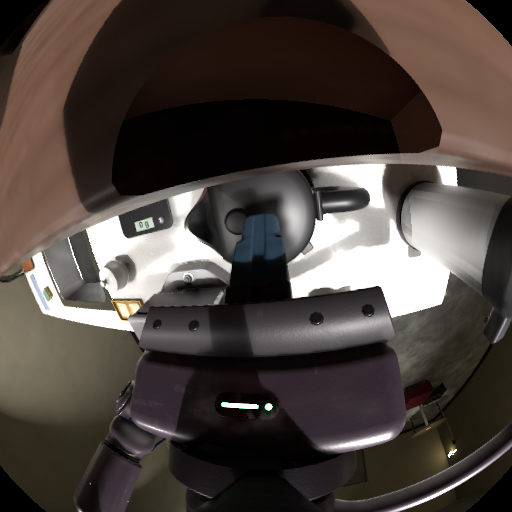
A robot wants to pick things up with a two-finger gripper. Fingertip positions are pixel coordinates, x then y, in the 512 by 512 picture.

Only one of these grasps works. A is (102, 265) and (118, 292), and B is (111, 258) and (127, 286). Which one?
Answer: A

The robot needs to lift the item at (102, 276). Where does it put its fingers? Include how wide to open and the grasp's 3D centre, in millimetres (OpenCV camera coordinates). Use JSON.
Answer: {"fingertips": [[102, 265], [118, 292]], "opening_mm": 90, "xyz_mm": [-405, 64, 449]}

